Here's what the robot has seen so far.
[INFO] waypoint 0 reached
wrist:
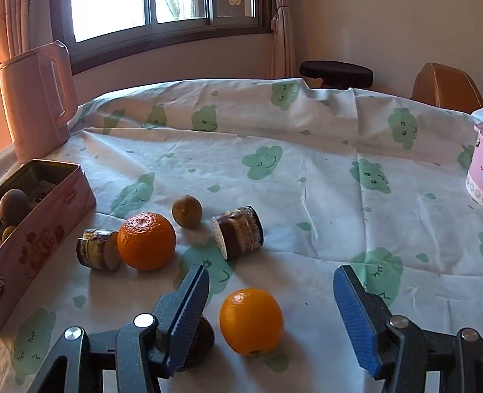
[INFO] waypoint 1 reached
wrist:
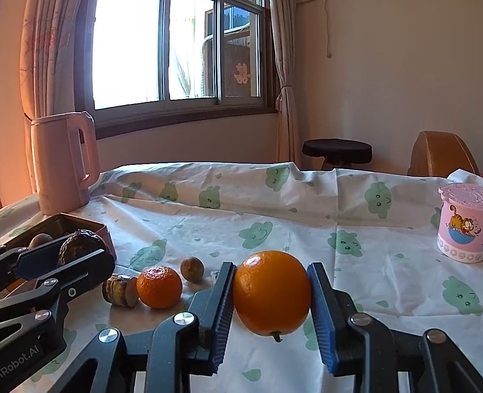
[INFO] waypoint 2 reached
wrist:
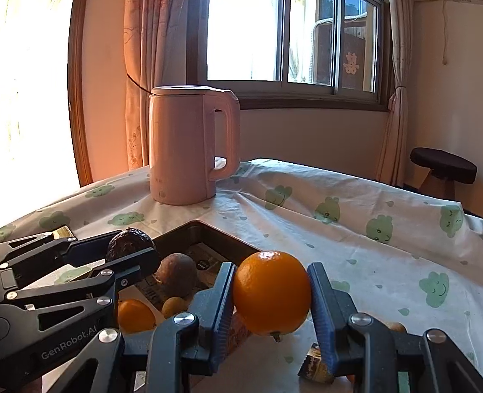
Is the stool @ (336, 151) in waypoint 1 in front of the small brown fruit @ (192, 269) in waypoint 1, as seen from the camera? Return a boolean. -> false
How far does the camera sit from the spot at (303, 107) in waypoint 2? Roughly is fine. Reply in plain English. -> That's 1505mm.
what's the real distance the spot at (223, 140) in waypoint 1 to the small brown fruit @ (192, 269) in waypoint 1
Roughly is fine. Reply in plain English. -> Roughly 1736mm in a straight line.
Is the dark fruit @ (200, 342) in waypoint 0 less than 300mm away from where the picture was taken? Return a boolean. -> true
